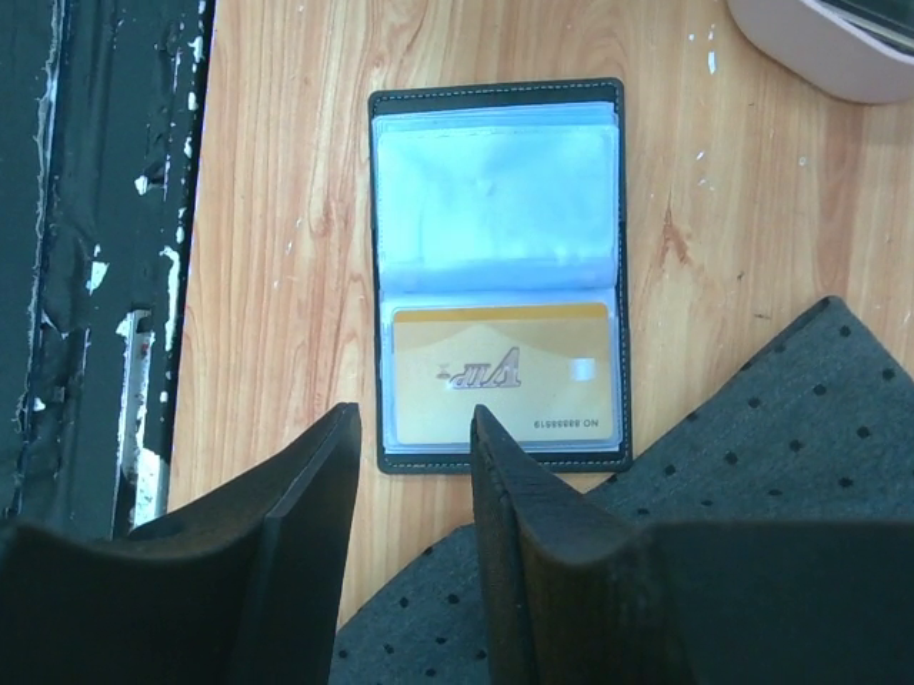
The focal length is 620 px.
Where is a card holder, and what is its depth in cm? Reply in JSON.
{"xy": [499, 200], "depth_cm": 24.5}
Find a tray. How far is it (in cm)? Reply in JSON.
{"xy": [863, 77], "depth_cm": 21.9}
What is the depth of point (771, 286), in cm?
24.7
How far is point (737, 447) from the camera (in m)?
0.232
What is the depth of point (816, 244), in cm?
24.5
